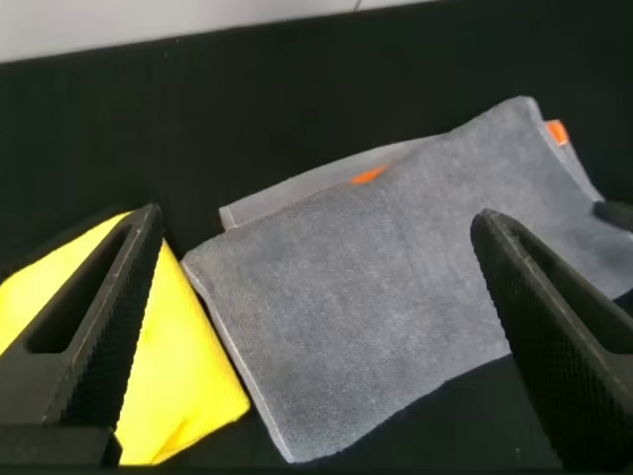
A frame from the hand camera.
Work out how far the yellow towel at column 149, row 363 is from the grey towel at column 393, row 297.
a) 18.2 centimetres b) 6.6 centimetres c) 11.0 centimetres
a)
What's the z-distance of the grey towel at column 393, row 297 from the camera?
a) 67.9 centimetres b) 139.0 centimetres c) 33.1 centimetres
c)
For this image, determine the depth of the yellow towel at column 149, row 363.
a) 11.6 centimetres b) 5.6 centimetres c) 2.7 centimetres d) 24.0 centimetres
d)
